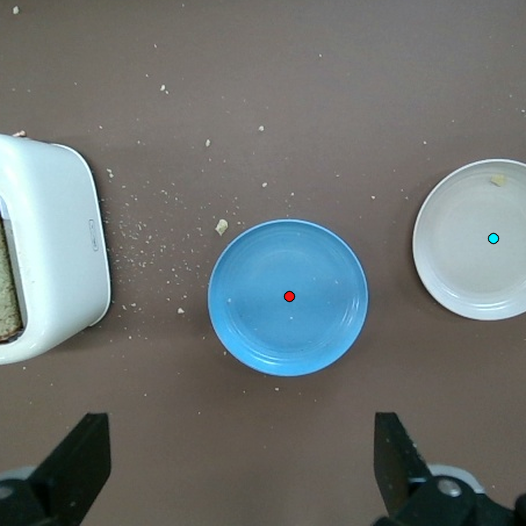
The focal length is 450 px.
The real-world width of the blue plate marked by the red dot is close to 197 mm.
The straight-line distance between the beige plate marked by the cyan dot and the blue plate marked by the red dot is 265 mm.
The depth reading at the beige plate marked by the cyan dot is 559 mm.
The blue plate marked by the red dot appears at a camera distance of 573 mm.
